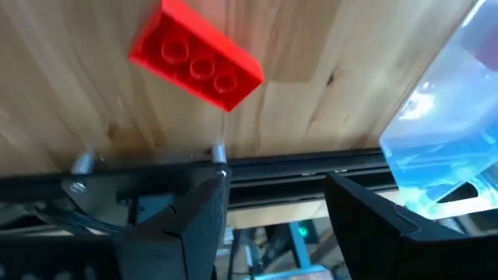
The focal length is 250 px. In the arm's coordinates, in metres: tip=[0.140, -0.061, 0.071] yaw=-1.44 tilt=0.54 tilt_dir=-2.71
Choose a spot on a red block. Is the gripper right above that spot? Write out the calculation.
Red block: at (195, 56)
Going straight down, the gripper lands at: (254, 93)
Error right in the image ≈ -0.029 m
Error up in the image ≈ 0.027 m
Image right, in the arm's axes = (cos(yaw), sin(yaw)) = (cos(-1.44), sin(-1.44)) = (0.130, -0.991)
Image up, in the arm's axes = (-sin(yaw), cos(yaw)) = (0.991, 0.130)
Move = error right · image right + error up · image up = -0.029 · (0.130, -0.991) + 0.027 · (0.991, 0.130) = (0.023, 0.032) m
Goal = tip + move = (0.140, -0.061) + (0.023, 0.032) = (0.163, -0.029) m
Length of the move = √(0.023² + 0.032²) = 0.039 m
Lined up (within 0.02 m)? 0.039 ≥ 0.02, so no
